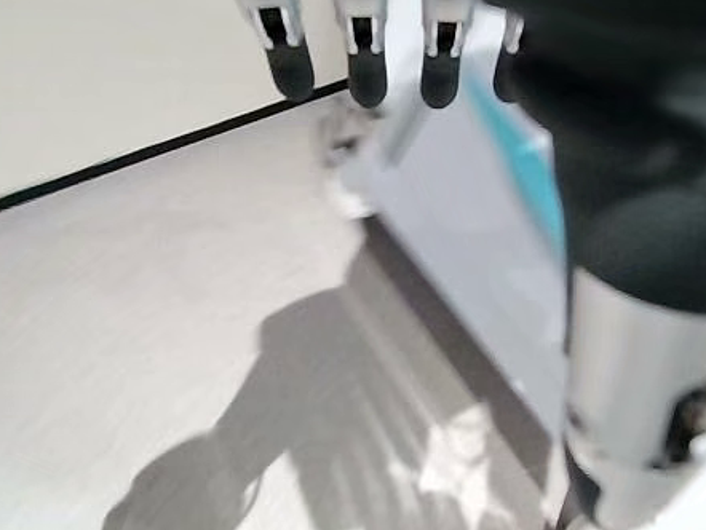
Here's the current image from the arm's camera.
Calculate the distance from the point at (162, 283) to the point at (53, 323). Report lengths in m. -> 0.110
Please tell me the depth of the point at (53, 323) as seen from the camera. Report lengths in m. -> 0.558
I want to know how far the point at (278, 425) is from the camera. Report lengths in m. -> 0.563
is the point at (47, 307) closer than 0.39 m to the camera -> No.
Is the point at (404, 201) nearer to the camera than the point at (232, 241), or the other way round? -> point at (404, 201)
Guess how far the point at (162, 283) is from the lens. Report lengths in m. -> 0.599
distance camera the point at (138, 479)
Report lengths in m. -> 0.514
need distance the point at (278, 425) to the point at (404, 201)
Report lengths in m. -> 0.289
